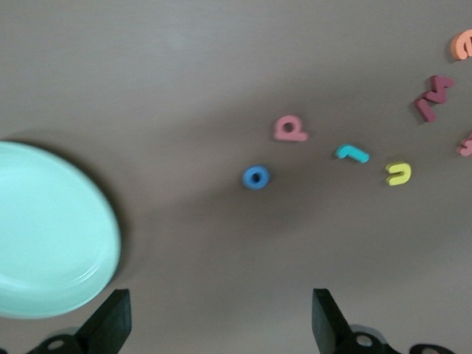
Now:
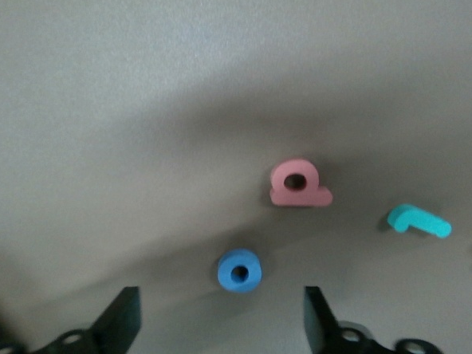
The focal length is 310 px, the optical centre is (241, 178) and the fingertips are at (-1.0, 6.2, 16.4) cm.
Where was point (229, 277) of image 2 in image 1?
[249, 181]
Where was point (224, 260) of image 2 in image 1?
[248, 170]
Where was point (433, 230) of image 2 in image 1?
[359, 158]
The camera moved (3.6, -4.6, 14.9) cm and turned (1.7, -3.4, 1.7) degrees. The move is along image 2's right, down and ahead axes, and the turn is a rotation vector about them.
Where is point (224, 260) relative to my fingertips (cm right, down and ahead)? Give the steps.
In image 1: (248, 170)
Lens distortion: small
With the camera's turn undone = (248, 170) rotated by (-1.7, 3.4, -1.7) degrees = (266, 179)
Parallax in y = 179 - 260 = -81 px
Pixels from centre = 179 - 178 = 1 px
Depth = (focal length * move down - pixels from centre * move ahead) / parallax = (310 * (-4.6) - 1 * 14.9) / (-81) = (-1426 - 14.9) / (-81) = -1440.9 / (-81) = 17.8 cm
Right of the camera = (x - centre x) * depth / focal length = (224 - 241) * 17.8 / 310 = -1.0 cm
Down from the camera = (y - centre y) * depth / focal length = (260 - 178) * 17.8 / 310 = 4.7 cm
Offset = (right, down, depth) - fingertips = (-1.0, 4.7, 17.8) - (-1.0, 6.2, 16.4) = (0.0, -1.5, 1.4) cm
Between the fingers? no
